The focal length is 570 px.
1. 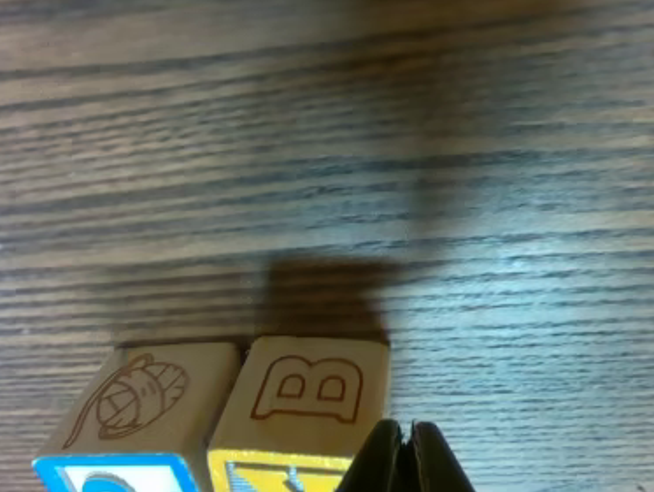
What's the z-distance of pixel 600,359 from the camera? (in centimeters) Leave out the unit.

11.2

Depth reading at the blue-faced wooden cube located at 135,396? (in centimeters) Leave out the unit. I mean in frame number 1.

11.8

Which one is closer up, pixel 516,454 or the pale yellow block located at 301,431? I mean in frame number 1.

pale yellow block located at 301,431

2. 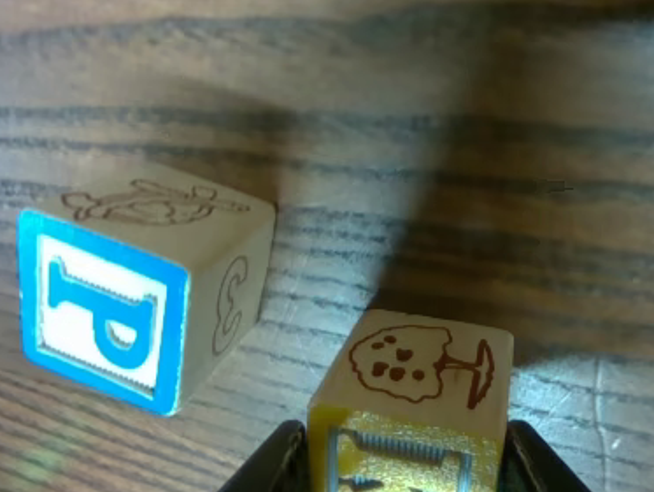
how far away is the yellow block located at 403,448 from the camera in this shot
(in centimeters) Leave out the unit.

8.3

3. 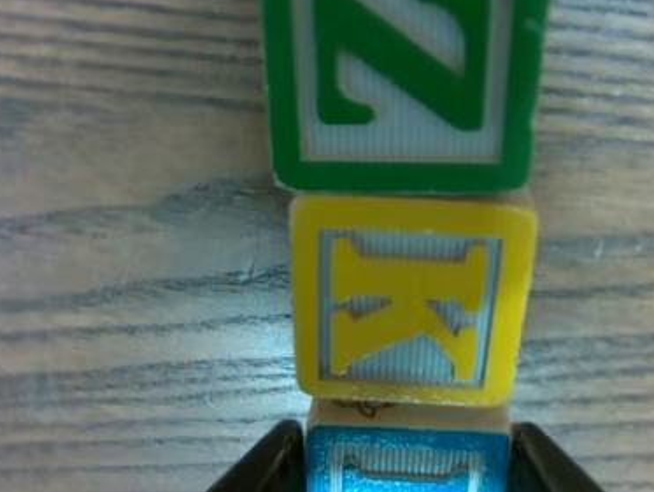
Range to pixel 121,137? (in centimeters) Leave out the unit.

10.1

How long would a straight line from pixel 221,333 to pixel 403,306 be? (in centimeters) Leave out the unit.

5.2

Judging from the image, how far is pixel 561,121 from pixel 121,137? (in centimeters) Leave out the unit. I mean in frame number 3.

7.4

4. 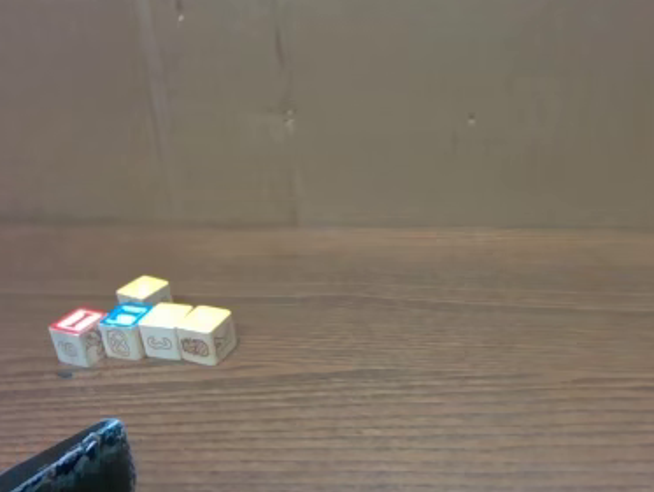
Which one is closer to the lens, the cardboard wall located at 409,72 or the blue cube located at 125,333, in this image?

blue cube

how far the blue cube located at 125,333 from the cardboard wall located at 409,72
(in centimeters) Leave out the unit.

35.2

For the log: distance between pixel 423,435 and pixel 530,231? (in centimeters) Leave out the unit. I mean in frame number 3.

3.5

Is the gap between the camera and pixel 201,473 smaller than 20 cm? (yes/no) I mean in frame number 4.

no

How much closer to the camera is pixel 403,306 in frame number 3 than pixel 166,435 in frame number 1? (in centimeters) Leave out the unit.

3.4

